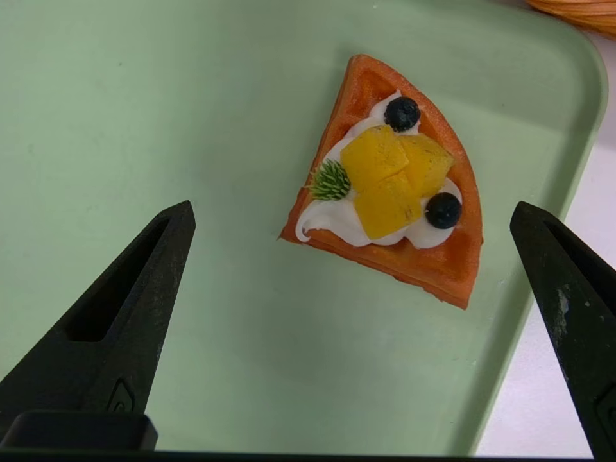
- depth reading for the spot at pixel x=514, y=85 (meters): 0.190
- spatial distance the spot at pixel x=280, y=65 to the waffle at pixel x=388, y=186 (meters): 0.099
- the spot at pixel x=473, y=370 rearward offset from the waffle at pixel x=388, y=186 (meters): 0.058
- depth of the spot at pixel x=257, y=182 (meters): 0.207
- range to the spot at pixel x=395, y=108 (meters): 0.151
- farther object (the spot at pixel x=280, y=65 | the spot at pixel x=369, y=139): spot at pixel x=280, y=65
- camera range to the spot at pixel x=59, y=346 (meters): 0.071
